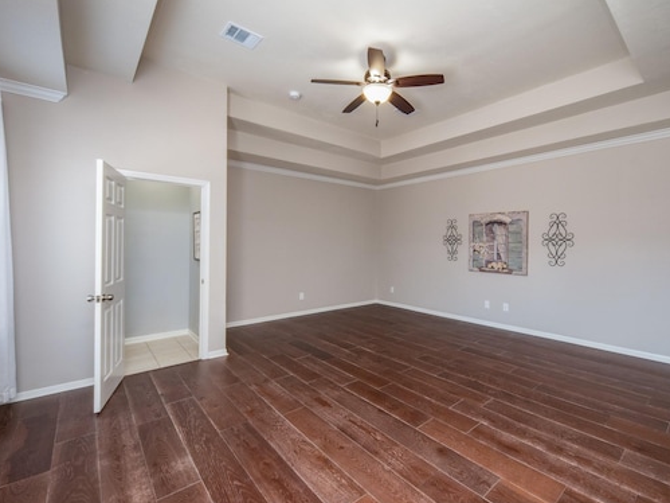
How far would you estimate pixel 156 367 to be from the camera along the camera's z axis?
391 centimetres

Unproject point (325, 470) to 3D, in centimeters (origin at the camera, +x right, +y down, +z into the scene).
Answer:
(-5, 136, 209)

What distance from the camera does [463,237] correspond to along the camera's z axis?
5794 millimetres

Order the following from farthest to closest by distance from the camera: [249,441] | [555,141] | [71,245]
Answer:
[555,141] > [71,245] > [249,441]

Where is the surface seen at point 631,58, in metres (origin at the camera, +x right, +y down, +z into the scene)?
(2.63, -1.70, 2.81)

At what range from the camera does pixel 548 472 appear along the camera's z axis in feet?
6.37

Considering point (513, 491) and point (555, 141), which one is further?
point (555, 141)

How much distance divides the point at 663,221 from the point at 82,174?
6.27 meters

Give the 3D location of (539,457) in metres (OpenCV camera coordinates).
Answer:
(1.34, 1.35, 2.09)

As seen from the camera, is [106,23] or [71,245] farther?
[71,245]

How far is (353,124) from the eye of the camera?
521cm

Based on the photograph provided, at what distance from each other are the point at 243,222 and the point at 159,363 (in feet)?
8.41

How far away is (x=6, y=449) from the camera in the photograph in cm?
245

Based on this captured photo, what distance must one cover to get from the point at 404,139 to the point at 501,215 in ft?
6.64

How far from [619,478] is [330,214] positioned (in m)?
5.70

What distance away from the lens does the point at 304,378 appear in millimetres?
3499

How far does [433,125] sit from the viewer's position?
510 centimetres

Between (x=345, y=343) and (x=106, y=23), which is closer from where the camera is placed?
(x=106, y=23)

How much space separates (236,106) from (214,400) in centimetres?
342

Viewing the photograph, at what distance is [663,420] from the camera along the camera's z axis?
2.47 m

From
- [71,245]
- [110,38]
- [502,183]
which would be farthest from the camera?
[502,183]

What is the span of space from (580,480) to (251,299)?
16.3 feet

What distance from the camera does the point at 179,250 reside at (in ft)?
17.4
